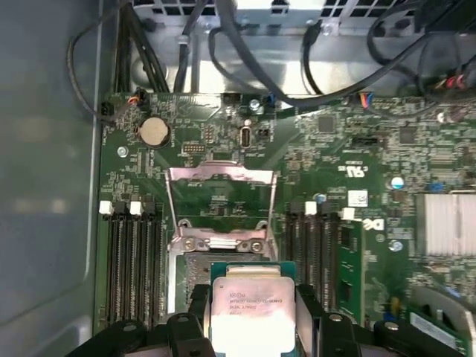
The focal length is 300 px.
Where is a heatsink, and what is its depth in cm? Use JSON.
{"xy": [447, 222], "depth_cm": 19.6}
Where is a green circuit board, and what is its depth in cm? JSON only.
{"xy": [336, 152], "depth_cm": 21.0}
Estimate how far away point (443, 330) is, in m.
0.149
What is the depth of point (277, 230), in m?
0.207
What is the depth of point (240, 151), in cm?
21.1
